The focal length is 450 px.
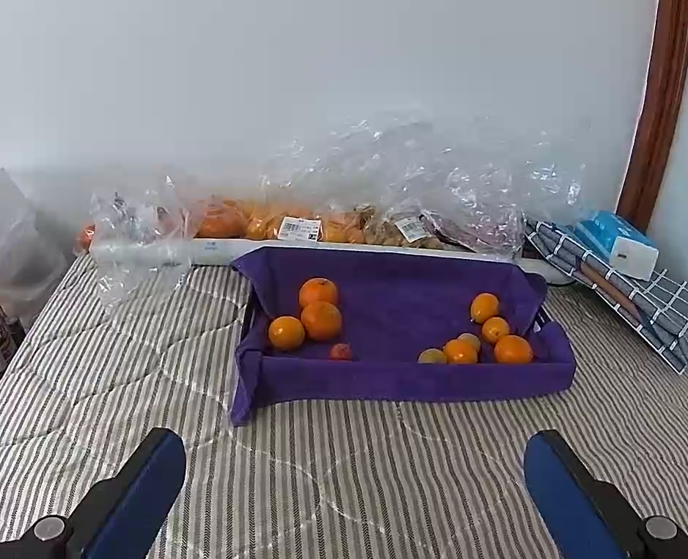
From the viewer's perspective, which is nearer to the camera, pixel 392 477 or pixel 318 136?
pixel 392 477

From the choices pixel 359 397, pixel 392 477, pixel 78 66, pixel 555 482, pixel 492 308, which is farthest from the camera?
pixel 78 66

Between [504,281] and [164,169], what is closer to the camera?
[504,281]

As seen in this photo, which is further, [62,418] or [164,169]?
[164,169]

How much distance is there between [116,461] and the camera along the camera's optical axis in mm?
308

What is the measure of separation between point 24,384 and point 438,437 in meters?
0.401

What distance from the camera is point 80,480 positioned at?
283mm

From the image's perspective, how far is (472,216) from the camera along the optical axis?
2.023 feet

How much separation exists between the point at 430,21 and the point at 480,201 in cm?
28.7

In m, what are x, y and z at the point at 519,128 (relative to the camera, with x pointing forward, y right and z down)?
(0.689, 0.292, -0.257)

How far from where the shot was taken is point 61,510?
255 mm

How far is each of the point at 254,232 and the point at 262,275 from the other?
5.64 inches

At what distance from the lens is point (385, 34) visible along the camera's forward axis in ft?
1.959

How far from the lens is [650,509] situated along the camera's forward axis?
286 millimetres

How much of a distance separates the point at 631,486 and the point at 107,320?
0.559m

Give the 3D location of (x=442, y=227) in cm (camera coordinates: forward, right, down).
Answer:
(60.0, 13.3, -7.1)

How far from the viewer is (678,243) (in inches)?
26.04

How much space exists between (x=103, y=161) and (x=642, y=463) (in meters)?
0.811

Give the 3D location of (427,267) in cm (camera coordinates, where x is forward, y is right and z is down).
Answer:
(56.0, 10.4, -1.6)

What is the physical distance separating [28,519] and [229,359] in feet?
0.805

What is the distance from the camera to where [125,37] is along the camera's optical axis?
0.542 meters

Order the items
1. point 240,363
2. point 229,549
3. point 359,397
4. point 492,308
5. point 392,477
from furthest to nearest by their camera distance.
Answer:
point 492,308
point 359,397
point 240,363
point 392,477
point 229,549

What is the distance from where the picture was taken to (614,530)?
64mm
